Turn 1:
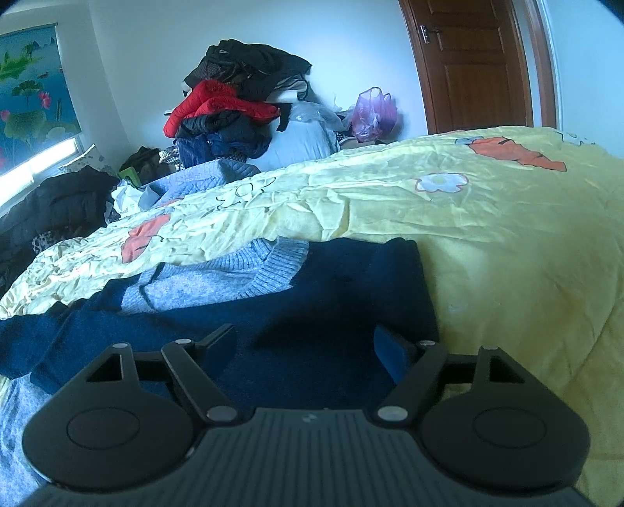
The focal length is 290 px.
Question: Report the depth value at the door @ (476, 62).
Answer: About 1.411 metres from the camera.

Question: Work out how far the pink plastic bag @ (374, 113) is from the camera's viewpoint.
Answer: It's roughly 1.588 metres from the lens.

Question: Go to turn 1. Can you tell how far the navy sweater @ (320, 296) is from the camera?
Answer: 0.185 metres, roughly.

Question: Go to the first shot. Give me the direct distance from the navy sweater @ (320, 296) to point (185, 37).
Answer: That's roughly 2.579 metres.

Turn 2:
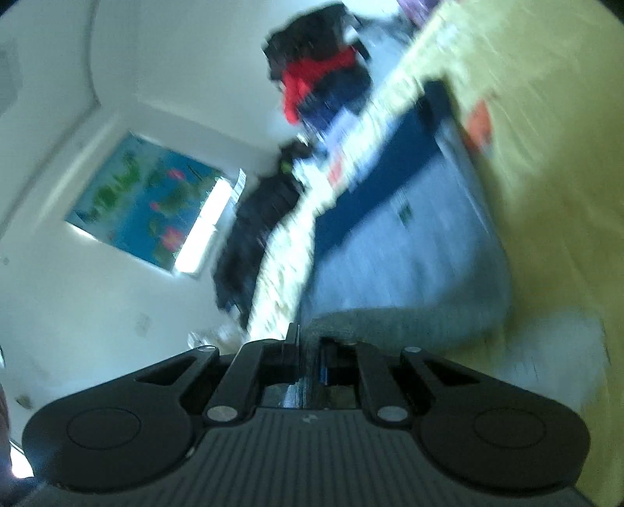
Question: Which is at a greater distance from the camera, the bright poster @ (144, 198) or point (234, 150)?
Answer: Probably point (234, 150).

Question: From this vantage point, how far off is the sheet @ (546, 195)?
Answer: 0.141 metres from the camera.

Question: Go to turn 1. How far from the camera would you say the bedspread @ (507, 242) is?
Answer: Close to 0.182 metres.

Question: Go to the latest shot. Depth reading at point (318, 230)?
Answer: That's 0.576 metres.

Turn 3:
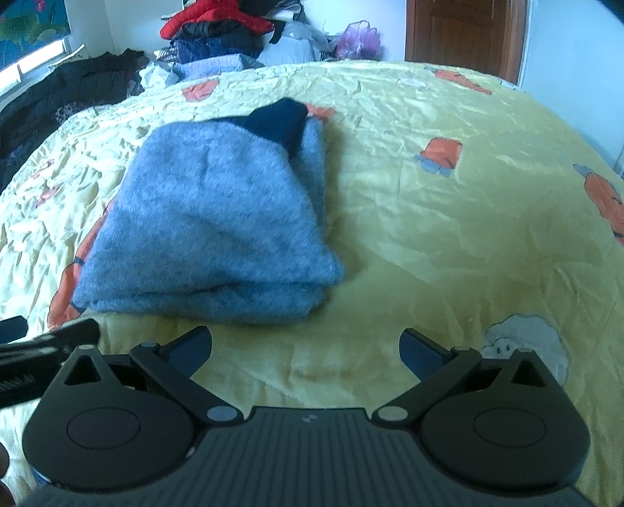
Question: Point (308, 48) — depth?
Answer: Close to 1.469 metres.

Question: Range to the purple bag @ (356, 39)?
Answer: 1.517 metres.

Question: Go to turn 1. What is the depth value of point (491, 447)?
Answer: 0.040 metres.

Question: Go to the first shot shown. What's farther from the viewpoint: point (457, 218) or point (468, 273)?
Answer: Point (457, 218) sits farther back.

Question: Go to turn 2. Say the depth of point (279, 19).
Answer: That's 1.762 metres.

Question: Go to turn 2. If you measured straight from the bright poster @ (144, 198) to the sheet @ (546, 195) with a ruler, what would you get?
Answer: Close to 2.933 metres.

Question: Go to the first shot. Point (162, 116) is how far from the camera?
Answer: Depth: 2.125 metres.

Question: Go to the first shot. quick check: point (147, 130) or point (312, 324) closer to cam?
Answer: Point (312, 324) is in front.

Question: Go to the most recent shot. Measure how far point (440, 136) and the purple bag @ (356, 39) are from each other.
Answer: ~1.806 metres

